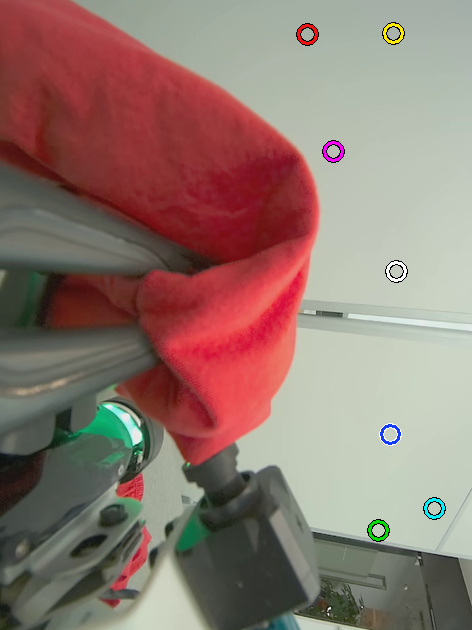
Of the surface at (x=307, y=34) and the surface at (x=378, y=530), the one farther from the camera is the surface at (x=378, y=530).
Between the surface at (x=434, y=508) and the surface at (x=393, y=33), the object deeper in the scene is the surface at (x=434, y=508).
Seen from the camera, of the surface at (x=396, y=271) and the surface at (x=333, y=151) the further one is the surface at (x=396, y=271).
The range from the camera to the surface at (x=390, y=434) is 102.5 centimeters.
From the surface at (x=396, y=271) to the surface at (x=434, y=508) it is 97.3 centimeters.
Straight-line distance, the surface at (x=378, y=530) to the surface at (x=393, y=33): 162.3 centimeters.
